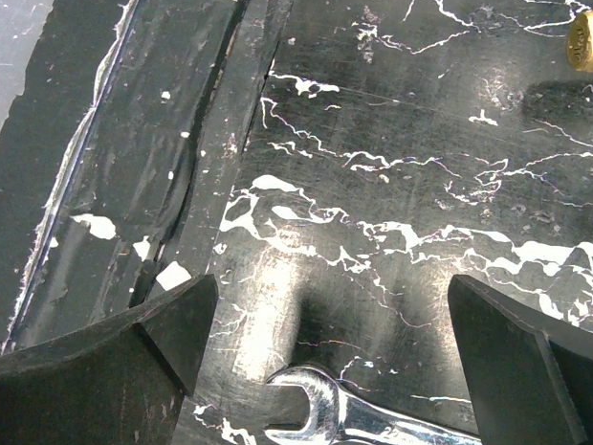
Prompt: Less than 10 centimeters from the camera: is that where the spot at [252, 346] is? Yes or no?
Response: no

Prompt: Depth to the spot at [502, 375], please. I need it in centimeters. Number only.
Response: 9.6

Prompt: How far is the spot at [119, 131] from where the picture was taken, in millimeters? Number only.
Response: 271

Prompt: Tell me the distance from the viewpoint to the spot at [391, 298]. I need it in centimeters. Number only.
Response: 22.5

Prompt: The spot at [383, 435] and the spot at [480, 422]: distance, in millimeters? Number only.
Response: 115

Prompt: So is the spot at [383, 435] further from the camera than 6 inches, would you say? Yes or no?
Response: yes

